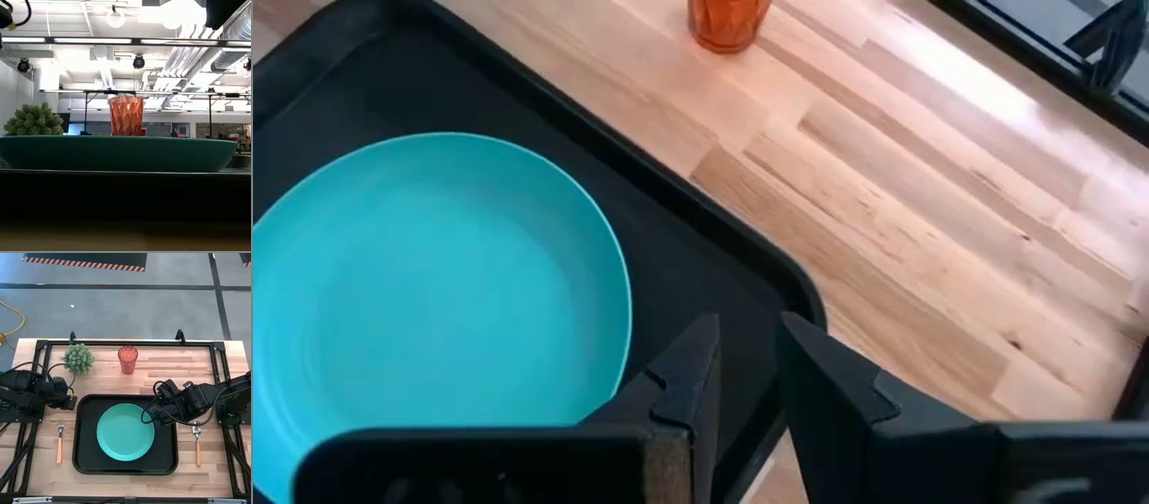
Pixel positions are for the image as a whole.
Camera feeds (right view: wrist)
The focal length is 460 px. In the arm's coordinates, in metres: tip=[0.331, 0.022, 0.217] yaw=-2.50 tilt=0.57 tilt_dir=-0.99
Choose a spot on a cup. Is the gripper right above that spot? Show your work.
Cup: pixel (726, 21)
Spot straight below the gripper: (711, 342)
Gap right in the image ≈ 0.009 m
Gap up in the image ≈ 0.241 m
Image right, in the arm's axes = (cos(yaw), sin(yaw)) = (cos(-2.50), sin(-2.50)) = (-0.801, -0.598)
Image up, in the arm's axes = (-sin(yaw), cos(yaw)) = (0.598, -0.801)
Move = gap right × image right + gap up × image up = 0.009 × (-0.801, -0.598) + 0.241 × (0.598, -0.801) = (0.137, -0.198) m
Target = tip + move = (0.331, 0.022) + (0.137, -0.198) = (0.468, -0.176) m
Length of the move = √(0.137² + (-0.198)²) = 0.241 m
Lined up (within 0.02 m)? 0.241 ≥ 0.02, so no
